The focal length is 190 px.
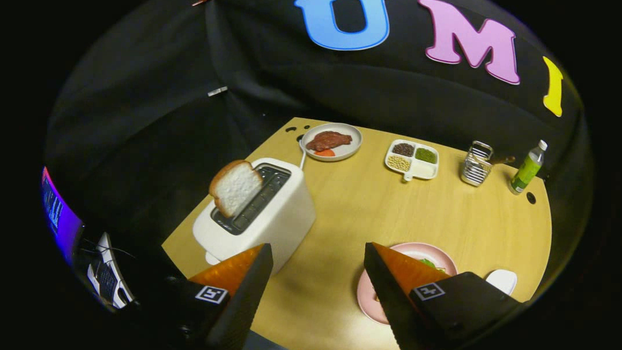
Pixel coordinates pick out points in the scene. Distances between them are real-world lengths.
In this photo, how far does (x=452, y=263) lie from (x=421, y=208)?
7.20 inches

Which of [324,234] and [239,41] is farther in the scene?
[239,41]

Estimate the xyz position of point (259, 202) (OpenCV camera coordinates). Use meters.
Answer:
(-0.077, 0.046, 0.274)

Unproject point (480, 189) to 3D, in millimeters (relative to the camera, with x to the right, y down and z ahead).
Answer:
(491, 49, 387)

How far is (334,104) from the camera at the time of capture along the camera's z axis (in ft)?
2.362

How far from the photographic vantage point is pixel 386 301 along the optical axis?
0.084 meters

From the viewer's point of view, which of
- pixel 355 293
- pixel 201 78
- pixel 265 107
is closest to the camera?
pixel 355 293

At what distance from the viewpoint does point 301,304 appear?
0.939 feet

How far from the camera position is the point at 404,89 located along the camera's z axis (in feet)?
1.741

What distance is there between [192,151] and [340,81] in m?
0.727

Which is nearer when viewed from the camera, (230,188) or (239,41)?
(230,188)

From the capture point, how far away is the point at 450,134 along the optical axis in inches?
21.88

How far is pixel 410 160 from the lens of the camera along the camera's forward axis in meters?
0.507

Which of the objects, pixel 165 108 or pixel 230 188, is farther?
pixel 165 108

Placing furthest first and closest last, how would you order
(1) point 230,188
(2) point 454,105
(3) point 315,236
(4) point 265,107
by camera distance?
(4) point 265,107 → (2) point 454,105 → (3) point 315,236 → (1) point 230,188

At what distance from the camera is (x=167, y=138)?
0.625 meters

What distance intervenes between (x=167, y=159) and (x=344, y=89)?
2.669ft

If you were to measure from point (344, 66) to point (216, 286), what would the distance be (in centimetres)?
72.6

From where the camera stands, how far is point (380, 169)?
52.4cm

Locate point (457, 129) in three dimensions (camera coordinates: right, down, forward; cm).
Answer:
(53.4, -19.4, 52.3)

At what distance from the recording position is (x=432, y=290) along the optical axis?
59 millimetres

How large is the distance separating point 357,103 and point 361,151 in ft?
0.781

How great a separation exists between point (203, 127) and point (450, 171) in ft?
3.286
